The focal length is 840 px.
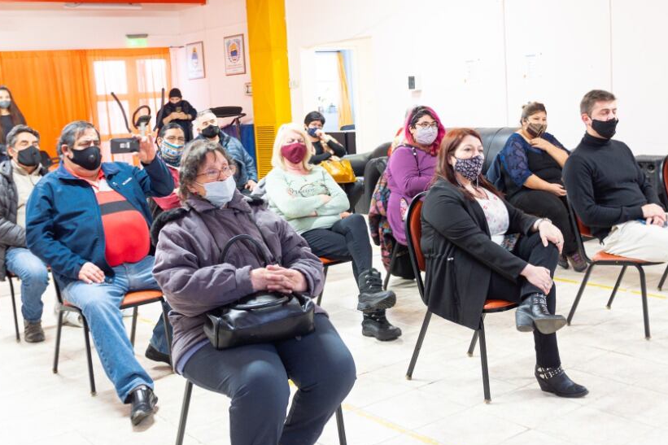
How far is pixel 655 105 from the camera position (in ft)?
23.3

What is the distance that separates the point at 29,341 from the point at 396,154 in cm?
240

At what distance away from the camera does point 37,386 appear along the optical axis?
418 cm

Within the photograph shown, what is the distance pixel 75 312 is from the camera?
13.4ft

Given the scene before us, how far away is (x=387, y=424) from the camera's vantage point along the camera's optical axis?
339 centimetres

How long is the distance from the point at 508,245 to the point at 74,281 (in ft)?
6.72

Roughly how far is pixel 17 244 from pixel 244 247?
2466 mm

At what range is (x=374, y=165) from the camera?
6578 mm

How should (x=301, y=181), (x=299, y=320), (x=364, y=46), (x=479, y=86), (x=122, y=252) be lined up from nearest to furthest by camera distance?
(x=299, y=320) < (x=122, y=252) < (x=301, y=181) < (x=479, y=86) < (x=364, y=46)

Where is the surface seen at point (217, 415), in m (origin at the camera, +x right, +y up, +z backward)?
(-0.49, -0.82, -3.60)

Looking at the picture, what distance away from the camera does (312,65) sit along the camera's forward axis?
11.5m

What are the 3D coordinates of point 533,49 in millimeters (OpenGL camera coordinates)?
(1908, 1658, -8018)

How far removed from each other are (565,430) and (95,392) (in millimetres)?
2156

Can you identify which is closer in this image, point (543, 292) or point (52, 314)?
point (543, 292)

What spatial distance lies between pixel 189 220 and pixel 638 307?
2970 mm

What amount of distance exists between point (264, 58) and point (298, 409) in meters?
9.51

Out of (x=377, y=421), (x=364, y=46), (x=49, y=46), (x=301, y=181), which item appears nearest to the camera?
(x=377, y=421)

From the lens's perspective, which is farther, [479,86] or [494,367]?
[479,86]

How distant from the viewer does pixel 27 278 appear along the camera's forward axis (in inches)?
191

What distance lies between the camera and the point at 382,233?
5.12 metres

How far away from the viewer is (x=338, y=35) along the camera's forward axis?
10478mm

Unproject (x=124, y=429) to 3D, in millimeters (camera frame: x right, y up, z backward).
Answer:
(-872, -862, -3533)

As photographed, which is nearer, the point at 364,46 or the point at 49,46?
the point at 364,46
